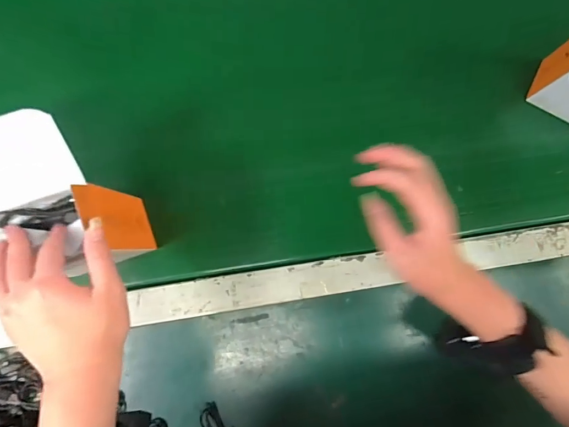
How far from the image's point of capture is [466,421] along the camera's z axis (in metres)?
0.443

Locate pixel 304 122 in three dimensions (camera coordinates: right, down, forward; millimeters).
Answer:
(36, -144, 578)

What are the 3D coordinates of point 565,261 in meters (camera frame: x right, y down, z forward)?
(0.339, 0.058, 0.400)

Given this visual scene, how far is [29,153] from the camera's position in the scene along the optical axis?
0.329 metres

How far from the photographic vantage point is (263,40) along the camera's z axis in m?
0.564

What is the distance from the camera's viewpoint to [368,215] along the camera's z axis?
1.003 feet

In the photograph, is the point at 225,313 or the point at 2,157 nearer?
the point at 2,157

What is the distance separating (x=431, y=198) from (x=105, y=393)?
29.2 centimetres

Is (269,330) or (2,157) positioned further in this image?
(269,330)

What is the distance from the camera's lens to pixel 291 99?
0.575m

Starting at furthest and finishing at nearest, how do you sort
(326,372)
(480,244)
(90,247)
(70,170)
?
(326,372) > (480,244) > (70,170) > (90,247)

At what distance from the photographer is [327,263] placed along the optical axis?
1.373ft

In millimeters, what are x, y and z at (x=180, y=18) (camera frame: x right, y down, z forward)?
(-144, -281, 543)

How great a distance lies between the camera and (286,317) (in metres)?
0.421

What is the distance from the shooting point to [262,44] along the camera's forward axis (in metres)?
0.564

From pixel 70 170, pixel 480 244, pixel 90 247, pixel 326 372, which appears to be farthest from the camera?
pixel 326 372

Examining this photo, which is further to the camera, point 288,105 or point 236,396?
point 288,105

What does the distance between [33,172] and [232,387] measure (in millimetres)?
285

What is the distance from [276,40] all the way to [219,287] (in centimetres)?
38.1

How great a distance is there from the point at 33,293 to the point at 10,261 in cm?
5.0

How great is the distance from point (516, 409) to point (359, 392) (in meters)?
0.197

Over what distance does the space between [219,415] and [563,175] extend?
1.985 feet

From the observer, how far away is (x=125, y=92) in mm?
551
